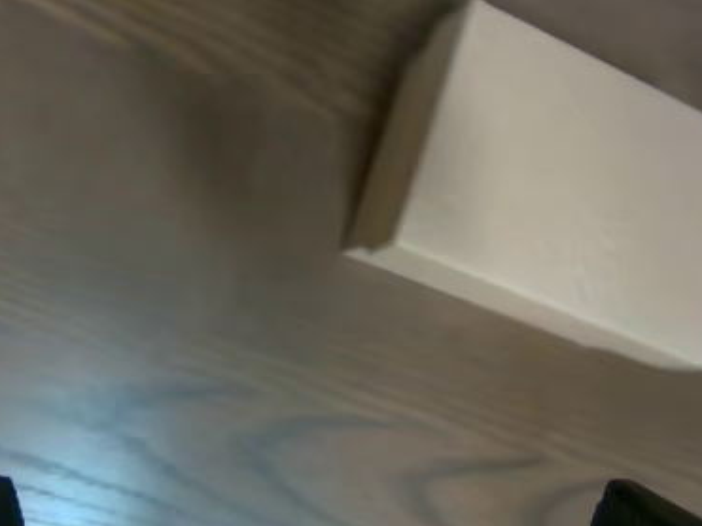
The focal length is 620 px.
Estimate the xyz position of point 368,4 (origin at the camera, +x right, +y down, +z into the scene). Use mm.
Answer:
(10, -170, 416)

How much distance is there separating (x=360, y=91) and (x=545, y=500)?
0.31 meters

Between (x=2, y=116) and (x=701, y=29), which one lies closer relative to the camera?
(x=2, y=116)

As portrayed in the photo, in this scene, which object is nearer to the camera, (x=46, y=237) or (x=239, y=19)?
(x=46, y=237)

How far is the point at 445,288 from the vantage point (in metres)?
0.41

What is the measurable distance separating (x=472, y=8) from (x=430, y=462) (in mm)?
275

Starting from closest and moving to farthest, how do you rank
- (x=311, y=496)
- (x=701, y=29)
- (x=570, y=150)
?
(x=570, y=150), (x=311, y=496), (x=701, y=29)

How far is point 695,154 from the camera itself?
355 mm

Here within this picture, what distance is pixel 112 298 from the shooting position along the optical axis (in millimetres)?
356

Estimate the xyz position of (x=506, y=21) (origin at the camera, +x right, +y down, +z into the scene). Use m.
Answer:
(0.078, -0.123, 0.328)

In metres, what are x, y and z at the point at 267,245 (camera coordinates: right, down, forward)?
(-0.053, -0.011, 0.386)

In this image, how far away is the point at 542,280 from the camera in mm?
322

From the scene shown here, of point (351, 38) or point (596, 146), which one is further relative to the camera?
point (351, 38)

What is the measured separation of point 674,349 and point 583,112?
137mm

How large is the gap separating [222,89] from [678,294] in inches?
11.36

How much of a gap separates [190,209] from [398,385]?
17.5cm

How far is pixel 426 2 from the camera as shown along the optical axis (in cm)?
42.8

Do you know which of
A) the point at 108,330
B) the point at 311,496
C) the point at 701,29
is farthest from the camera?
the point at 701,29

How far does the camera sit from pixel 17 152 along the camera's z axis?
346 millimetres

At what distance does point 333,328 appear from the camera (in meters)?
0.40

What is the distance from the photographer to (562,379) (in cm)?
44.1

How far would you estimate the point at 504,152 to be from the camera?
0.32m

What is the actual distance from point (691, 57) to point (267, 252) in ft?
1.17
